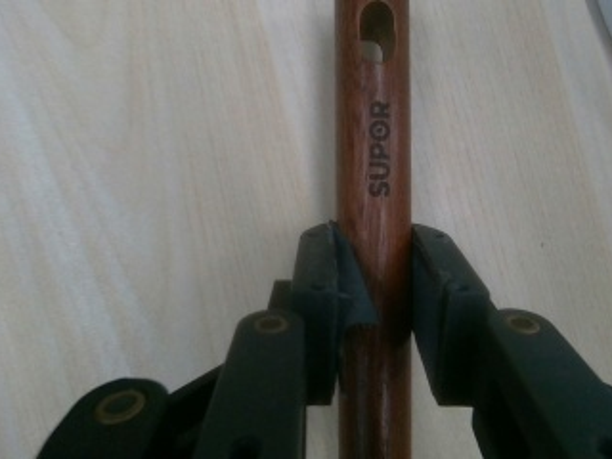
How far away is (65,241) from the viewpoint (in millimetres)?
118

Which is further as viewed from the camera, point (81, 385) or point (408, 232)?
point (81, 385)

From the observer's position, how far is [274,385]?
55 millimetres

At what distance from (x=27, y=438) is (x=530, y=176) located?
6.27 inches

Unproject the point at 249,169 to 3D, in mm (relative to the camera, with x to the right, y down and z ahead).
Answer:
(-16, -17, 118)

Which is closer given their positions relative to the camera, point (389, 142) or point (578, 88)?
point (389, 142)

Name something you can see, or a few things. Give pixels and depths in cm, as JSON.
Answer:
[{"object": "reddish wooden handle", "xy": [373, 180], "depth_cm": 8.6}]

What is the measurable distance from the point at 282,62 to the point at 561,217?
93 millimetres

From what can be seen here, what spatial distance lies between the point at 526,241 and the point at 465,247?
0.02m

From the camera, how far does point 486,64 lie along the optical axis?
118 mm

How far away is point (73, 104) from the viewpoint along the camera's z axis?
11.8cm

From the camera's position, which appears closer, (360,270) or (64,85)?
(360,270)

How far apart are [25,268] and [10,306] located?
0.01 metres

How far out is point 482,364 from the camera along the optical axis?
0.07m

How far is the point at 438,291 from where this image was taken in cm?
7.2

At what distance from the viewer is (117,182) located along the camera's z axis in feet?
0.39

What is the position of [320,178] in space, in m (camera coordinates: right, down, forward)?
(0.004, -0.014, 0.118)

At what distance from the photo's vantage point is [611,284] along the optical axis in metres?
0.12
